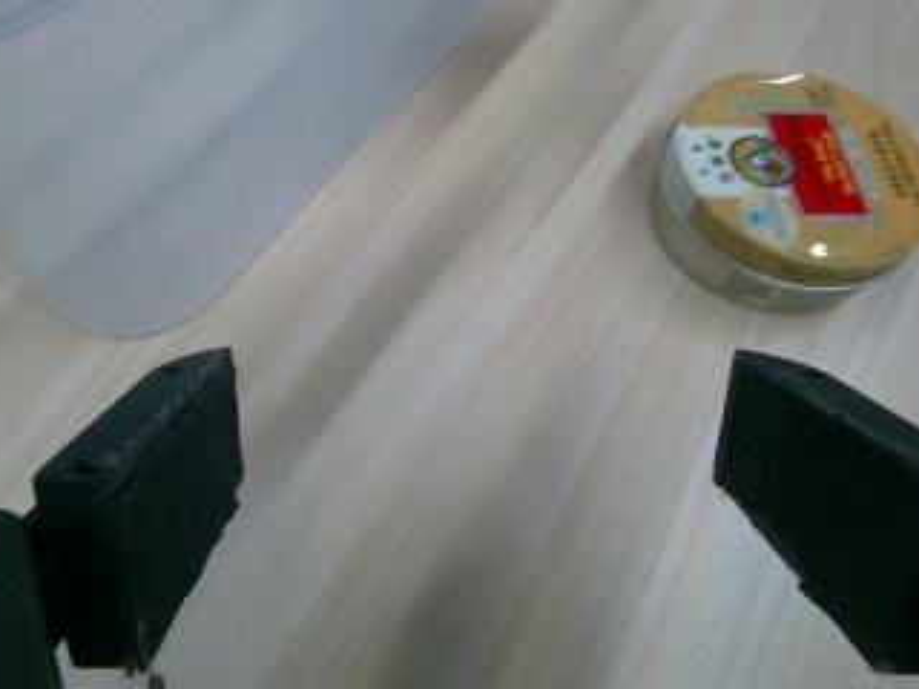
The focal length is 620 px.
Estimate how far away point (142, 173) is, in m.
0.19
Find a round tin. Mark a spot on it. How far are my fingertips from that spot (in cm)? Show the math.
Where the fingertips would meet: at (481, 380), depth ≈ 11.2 cm
Round tin: at (794, 188), depth ≈ 16.2 cm
Forward = object depth − fingertip depth = 16.2 − 11.2 = 5.0 cm
Right of the fingertips ≈ 8.7 cm
Down from the fingertips ≈ -4.8 cm
Straight-line distance = √(forward² + right² + down²) = √(5.0² + 8.7² + (-4.8)²) = 11.1 cm
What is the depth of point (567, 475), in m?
0.15
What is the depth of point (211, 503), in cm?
8.3
